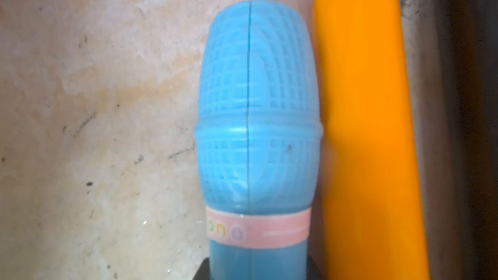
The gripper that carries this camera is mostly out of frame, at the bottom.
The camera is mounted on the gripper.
hand move to the blue microphone at <258, 104> (centimetres): right: 0.1, up: 7.1, forward: 0.0
the orange toy at <368, 128> distance along gripper axis (centimetres): 0.9
shift to point the jaws at the orange toy at <368, 128> (centimetres): right: 3.8, up: 6.1
